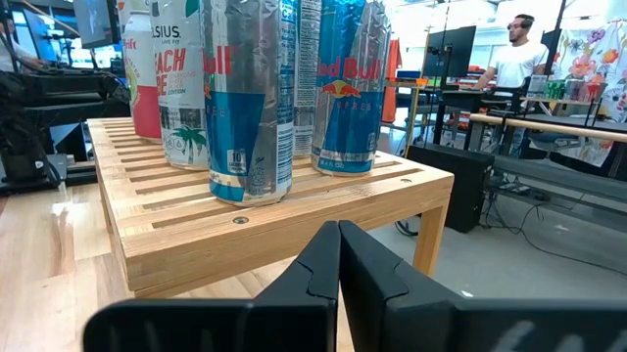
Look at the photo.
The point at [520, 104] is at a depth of 2.61m.
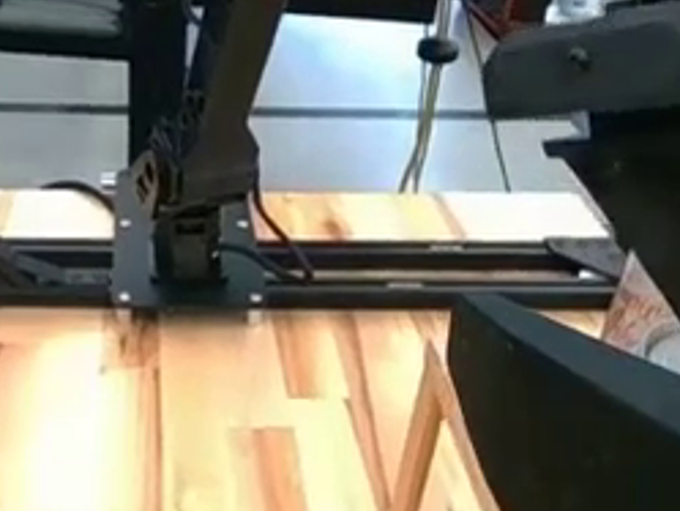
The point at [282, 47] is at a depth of 3.56m.
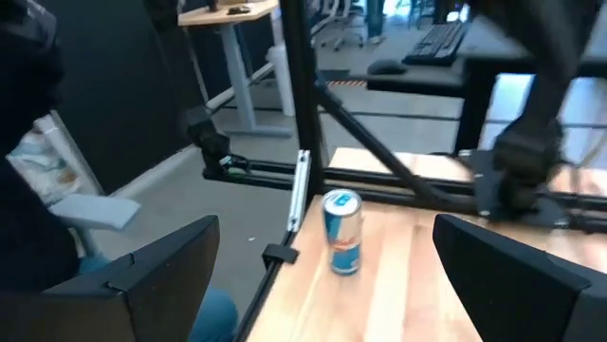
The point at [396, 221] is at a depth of 0.56m.
